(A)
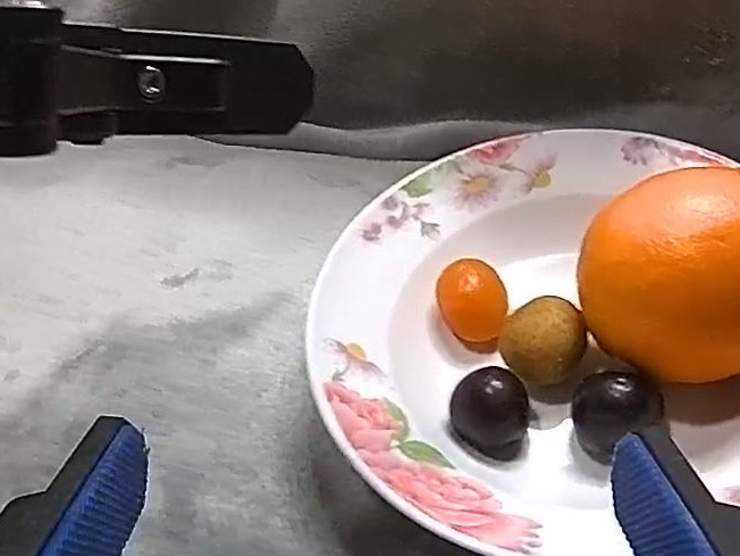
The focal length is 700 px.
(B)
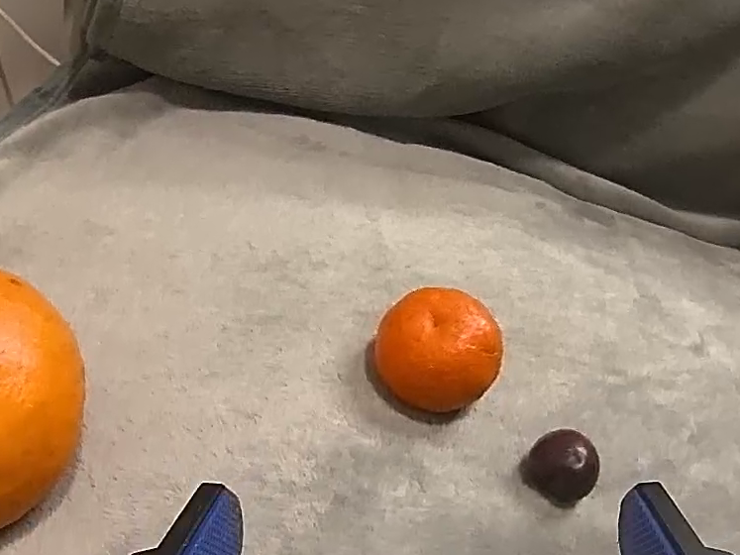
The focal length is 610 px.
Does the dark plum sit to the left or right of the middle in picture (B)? right
